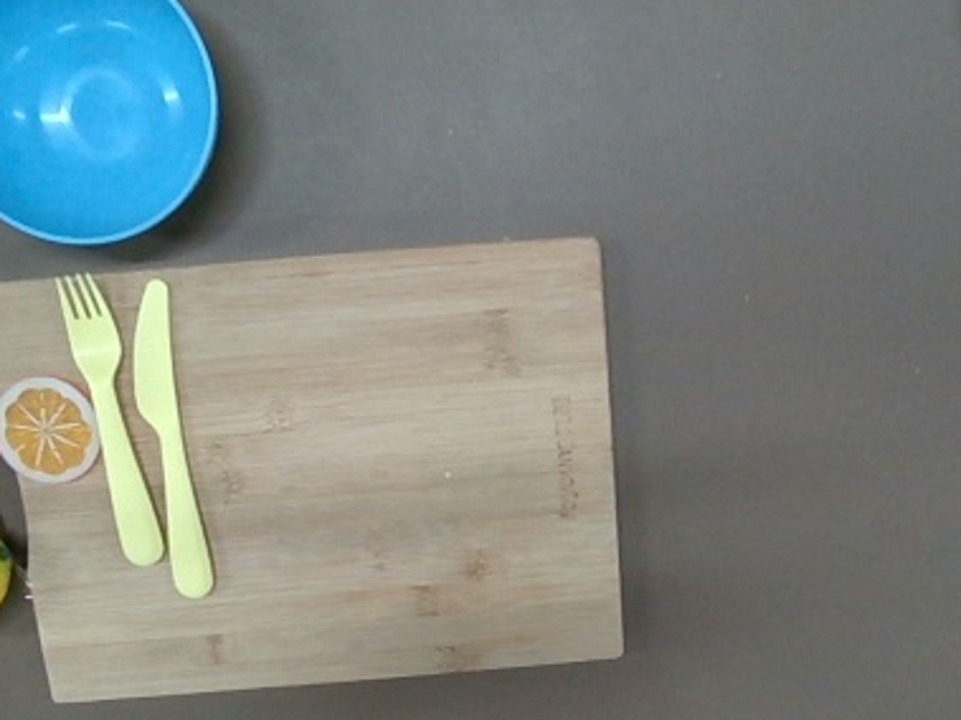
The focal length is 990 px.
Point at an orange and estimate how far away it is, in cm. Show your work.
Pixel: (46, 439)
Endpoints: (45, 379), (45, 482)
Apparent span = 482 - 379 = 103 px
True span ≈ 5.6 cm
Distance = focal length × true span / apparent span = 990 × 5.6 / 103 = 53.8 cm
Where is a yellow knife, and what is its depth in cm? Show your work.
Pixel: (153, 333)
Endpoints: (144, 294), (191, 597)
Apparent span = √((191 - 144)² + (597 - 294)²) = 307 px
True span ≈ 16.6 cm
Distance = focal length × true span / apparent span = 990 × 16.6 / 307 = 53.5 cm
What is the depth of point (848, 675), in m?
0.59
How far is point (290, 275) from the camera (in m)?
0.52
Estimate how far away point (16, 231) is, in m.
0.52
